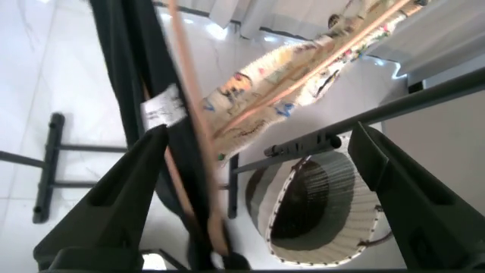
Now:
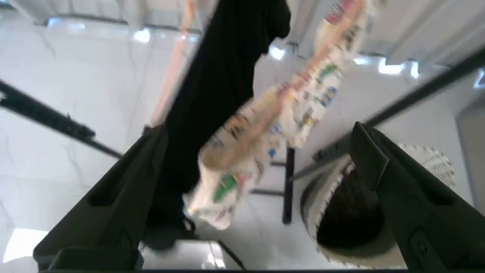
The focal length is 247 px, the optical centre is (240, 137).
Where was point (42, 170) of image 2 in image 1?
out of view
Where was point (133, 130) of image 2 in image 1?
[36, 119]
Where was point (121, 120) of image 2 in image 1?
[16, 106]
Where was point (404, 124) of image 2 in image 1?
[339, 111]
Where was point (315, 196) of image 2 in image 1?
[264, 190]
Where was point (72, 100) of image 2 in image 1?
out of view
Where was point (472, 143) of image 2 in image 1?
[391, 129]
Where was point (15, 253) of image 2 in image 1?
out of view
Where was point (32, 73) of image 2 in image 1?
out of view
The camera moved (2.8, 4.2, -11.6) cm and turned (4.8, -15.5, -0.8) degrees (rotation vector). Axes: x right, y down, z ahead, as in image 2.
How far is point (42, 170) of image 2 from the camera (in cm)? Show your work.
Match in image 1: out of view, so can't triangulate
Depth ≈ 118.2 cm
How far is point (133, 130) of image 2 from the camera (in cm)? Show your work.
Match in image 1: (36, 119)
Lens distortion: small
With the camera's turn undone = (36, 119) rotated by (-4.8, 15.5, 0.8) degrees = (130, 139)
Shift in y = 139 - 130 = 9 px, too small to triangulate
Depth ≈ 125.3 cm
